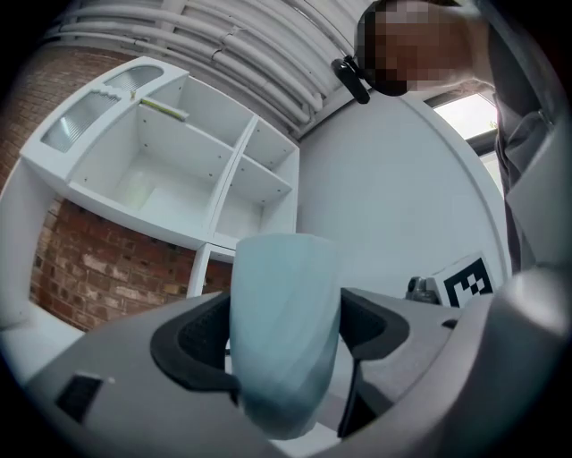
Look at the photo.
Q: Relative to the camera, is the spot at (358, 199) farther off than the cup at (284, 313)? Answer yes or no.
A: Yes.
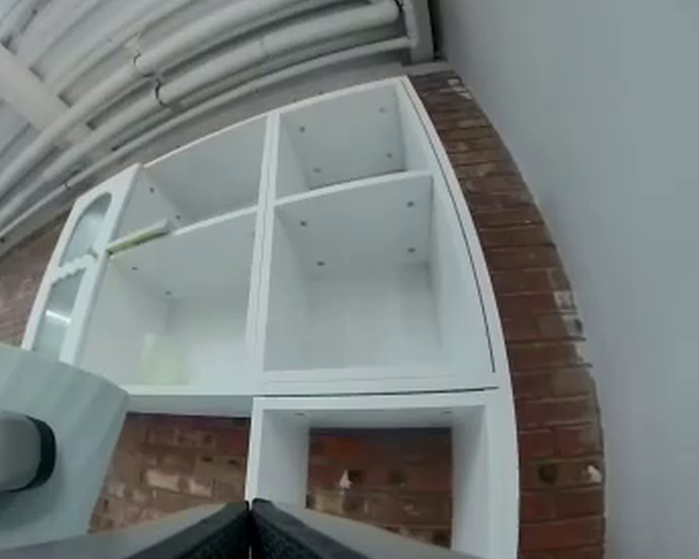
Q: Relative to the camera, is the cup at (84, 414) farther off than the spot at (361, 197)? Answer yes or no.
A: No.
